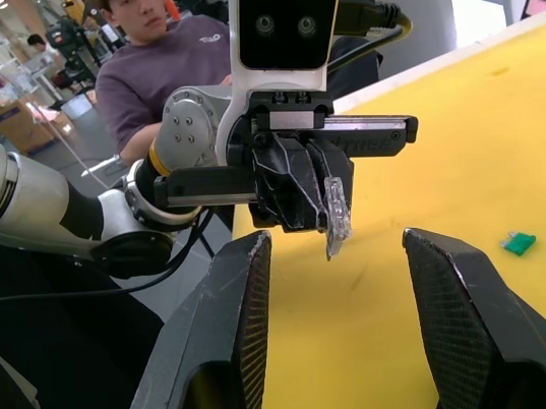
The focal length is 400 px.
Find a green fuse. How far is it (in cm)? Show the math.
Pixel: (519, 241)
Edge pixels: (510, 233), (528, 251)
Size in pixels = √((528 - 510)² + (251 - 233)²) = 25 px
Physical size ≈ 1.8 cm
Distance from the camera = focal length · physical size / size in pixels = 400 · 1.8 / 25 = 28.8 cm
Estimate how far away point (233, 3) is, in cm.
15.9
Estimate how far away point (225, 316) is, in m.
0.066
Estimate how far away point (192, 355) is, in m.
0.060
